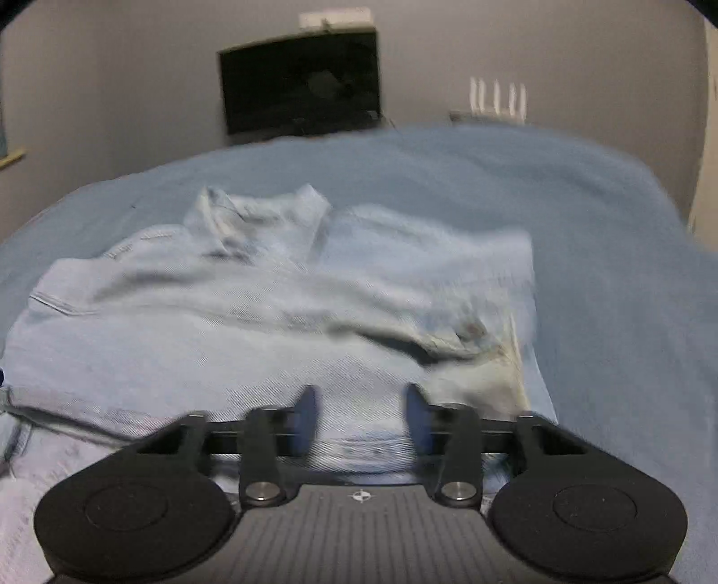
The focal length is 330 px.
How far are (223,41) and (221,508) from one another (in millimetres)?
1904

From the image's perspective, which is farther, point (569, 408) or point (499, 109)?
point (499, 109)

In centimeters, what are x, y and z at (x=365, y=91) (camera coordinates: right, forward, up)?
(1.8, 122.1, 95.6)

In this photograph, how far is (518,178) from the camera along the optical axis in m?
0.451

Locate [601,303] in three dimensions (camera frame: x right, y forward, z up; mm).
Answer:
(203, 230, 7)

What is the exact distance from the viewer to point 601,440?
15.2 cm

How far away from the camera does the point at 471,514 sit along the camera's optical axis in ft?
0.162

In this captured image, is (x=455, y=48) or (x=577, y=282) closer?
(x=577, y=282)

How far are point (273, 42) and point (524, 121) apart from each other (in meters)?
1.211

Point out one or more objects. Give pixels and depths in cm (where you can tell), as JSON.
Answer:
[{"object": "jacket", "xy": [269, 314]}, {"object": "blue blanket", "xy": [605, 270], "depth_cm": 26.5}]

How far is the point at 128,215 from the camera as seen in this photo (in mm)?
504

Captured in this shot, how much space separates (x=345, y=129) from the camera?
1.334 metres

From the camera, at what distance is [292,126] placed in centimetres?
133.6

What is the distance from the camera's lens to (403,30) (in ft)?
3.686

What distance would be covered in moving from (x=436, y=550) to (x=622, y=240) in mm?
422

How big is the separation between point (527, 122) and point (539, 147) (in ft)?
3.519

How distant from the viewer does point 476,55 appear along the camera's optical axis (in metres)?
1.149

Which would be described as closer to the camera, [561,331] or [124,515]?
[124,515]
